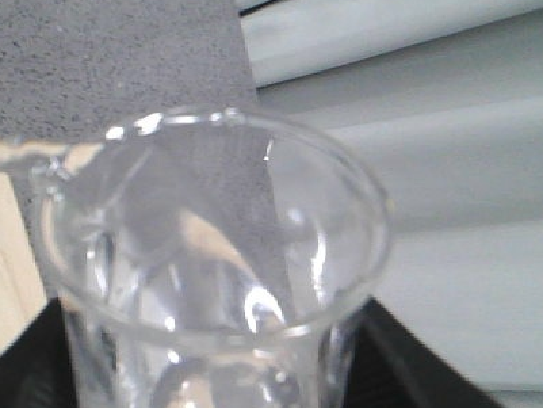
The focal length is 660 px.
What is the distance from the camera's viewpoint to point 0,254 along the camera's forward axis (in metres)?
0.313

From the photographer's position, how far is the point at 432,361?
0.312 feet

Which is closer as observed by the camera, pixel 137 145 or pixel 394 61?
pixel 137 145

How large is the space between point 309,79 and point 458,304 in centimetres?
23.3

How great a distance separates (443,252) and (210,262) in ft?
1.663

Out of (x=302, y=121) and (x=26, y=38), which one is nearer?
(x=26, y=38)

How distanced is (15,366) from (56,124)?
1.018ft

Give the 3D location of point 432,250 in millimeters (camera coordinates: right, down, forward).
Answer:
(139, 39, 597)

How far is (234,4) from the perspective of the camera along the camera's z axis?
0.580 m

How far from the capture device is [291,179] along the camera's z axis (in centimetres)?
16.4

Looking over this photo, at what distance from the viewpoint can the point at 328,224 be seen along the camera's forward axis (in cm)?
18.6

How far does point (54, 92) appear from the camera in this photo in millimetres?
377

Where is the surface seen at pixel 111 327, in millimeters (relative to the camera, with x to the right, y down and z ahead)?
(-15, 11, 60)

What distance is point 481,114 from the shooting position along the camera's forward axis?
52.8cm

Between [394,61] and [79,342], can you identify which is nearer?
[79,342]

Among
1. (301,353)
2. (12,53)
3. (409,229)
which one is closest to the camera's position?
(301,353)

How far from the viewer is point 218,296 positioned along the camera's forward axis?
110 mm

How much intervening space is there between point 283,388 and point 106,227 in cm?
4.1

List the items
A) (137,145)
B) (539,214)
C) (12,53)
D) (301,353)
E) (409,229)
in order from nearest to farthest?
(301,353) < (137,145) < (12,53) < (539,214) < (409,229)

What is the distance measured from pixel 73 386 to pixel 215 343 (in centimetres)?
5.4

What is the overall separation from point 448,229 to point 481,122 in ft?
0.344

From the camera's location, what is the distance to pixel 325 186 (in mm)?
199

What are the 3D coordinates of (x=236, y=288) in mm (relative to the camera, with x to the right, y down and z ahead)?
(-6, 14, 112)
